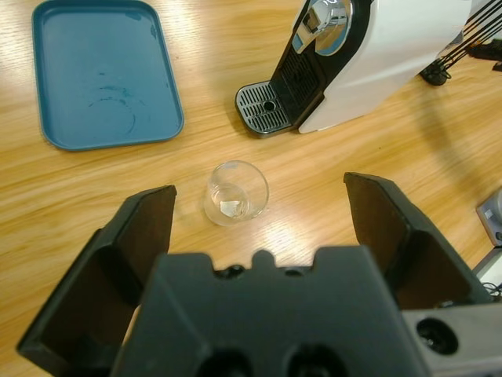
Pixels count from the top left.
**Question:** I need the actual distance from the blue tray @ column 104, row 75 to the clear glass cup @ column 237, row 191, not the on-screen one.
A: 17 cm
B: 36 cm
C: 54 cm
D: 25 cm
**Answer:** D

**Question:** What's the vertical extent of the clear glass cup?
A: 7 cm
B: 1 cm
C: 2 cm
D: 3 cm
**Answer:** A

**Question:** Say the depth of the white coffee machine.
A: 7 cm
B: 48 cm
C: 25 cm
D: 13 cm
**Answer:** C

